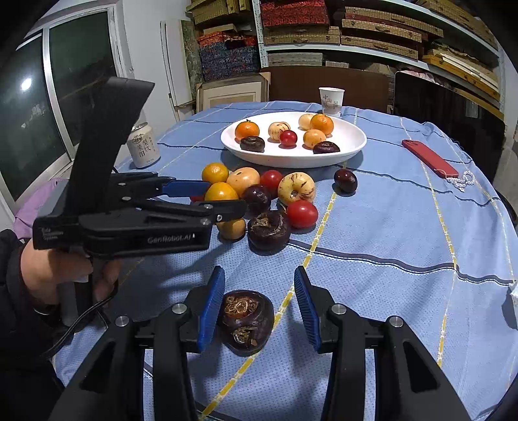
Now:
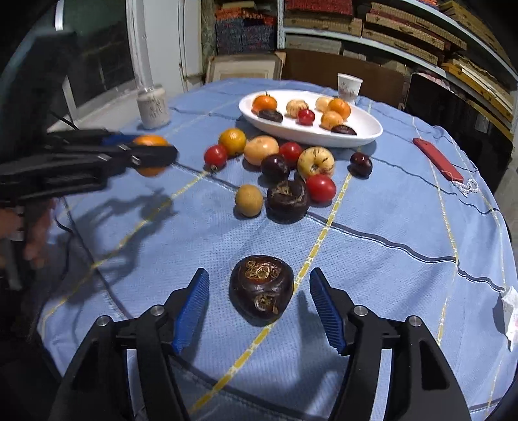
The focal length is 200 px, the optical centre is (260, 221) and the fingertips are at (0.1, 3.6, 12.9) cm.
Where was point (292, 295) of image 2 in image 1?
[272, 326]
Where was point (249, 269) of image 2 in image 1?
[229, 305]
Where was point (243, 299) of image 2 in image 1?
[225, 332]
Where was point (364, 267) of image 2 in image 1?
[351, 290]
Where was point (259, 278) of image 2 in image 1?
[237, 313]
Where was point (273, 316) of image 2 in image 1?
[253, 348]
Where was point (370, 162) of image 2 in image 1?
[354, 177]
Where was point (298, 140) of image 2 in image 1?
[280, 165]
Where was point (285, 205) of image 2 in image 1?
[264, 237]
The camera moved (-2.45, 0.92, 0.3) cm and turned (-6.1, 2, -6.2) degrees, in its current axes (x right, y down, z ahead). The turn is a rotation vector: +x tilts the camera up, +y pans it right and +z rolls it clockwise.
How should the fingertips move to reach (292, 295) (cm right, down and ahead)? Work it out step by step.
In image 1: (272, 326)
Lens distortion: large, but it mostly cancels out here
Corrected for the turn = (272, 326) rotated by (6.1, -2, 6.2) degrees = (255, 300)
Parallax in x = 255 - 292 = -37 px
Pixels from centre = 255 - 260 = -5 px
Depth = (focal length * move right - pixels from centre * move ahead) / parallax = (200 * (-2.45) - (-5) * 0.3) / (-37) = (-490 - (-1.5)) / (-37) = -488.5 / (-37) = 13.2 cm
Right of the camera: about 2.2 cm
Down from the camera: about 5.2 cm
Offset = (right, down, depth) - fingertips = (2.2, 5.2, 13.2) - (0.1, 3.6, 12.9) = (2.1, 1.6, 0.3) cm
Would the fingertips close on that exact spot? maybe
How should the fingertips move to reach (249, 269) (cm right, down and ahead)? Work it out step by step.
In image 1: (229, 305)
Lens distortion: too large to triangulate
Estimated depth: about 12.8 cm
Right of the camera = (x - centre x) * depth / focal length = (249 - 260) * 12.8 / 200 = -0.7 cm
Down from the camera = (y - centre y) * depth / focal length = (269 - 221) * 12.8 / 200 = 3.1 cm
Offset = (right, down, depth) - fingertips = (-0.7, 3.1, 12.8) - (0.1, 3.6, 12.9) = (-0.8, -0.5, -0.1) cm
Would the fingertips close on that exact spot? yes
